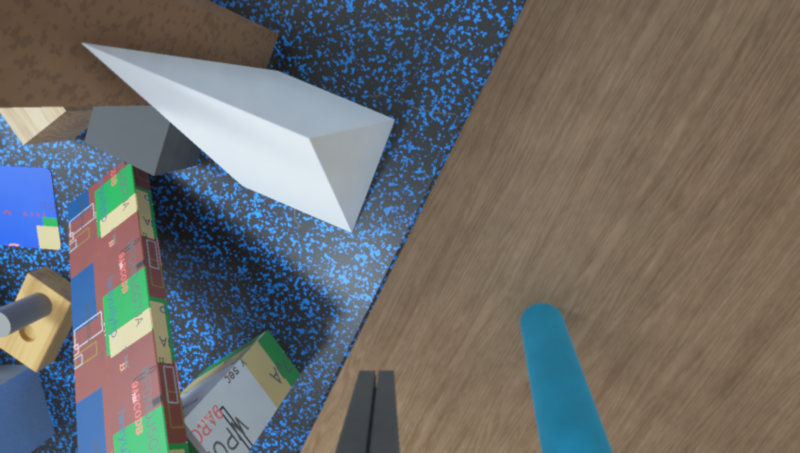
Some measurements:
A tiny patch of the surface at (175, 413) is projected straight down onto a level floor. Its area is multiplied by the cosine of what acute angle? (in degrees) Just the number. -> 90
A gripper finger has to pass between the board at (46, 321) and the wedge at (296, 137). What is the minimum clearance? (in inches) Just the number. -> 5.5
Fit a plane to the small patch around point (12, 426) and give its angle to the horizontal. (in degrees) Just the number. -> 90
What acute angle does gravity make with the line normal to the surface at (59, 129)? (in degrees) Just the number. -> 90
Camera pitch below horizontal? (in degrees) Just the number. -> 74
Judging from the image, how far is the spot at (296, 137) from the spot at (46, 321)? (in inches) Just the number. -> 11.4
